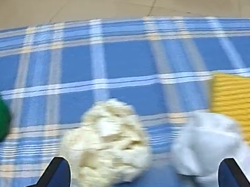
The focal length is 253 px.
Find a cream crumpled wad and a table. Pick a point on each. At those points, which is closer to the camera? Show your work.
Cream crumpled wad: at (109, 148), depth ~ 16.3 cm
Table: at (109, 46), depth ~ 28.0 cm
Depths: 16.3 < 28.0
Closer: cream crumpled wad
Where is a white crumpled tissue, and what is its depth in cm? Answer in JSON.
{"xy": [212, 148], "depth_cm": 15.7}
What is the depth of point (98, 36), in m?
0.290
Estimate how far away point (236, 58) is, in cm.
27.8
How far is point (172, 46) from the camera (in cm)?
28.3
